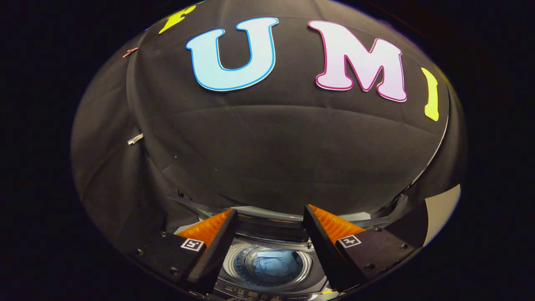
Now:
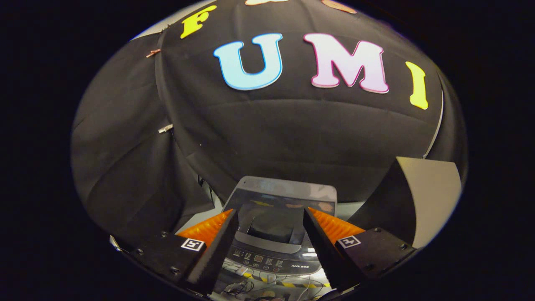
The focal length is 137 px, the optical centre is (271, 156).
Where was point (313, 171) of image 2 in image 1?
[307, 190]
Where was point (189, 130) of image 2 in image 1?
[161, 140]
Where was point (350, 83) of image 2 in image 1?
[366, 87]
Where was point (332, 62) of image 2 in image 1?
[345, 57]
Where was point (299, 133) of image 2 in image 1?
[293, 149]
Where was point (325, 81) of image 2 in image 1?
[334, 82]
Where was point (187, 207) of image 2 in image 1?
[170, 220]
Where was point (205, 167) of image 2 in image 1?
[182, 181]
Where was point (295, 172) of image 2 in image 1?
[286, 191]
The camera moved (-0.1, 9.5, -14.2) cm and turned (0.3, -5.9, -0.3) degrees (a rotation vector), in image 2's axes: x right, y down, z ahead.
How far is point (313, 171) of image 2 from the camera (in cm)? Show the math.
In image 1: (307, 190)
Lens distortion: too large to triangulate
Depth: about 73.5 cm
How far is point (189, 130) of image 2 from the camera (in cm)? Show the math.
In image 1: (161, 140)
Lens distortion: too large to triangulate
Depth: about 74.8 cm
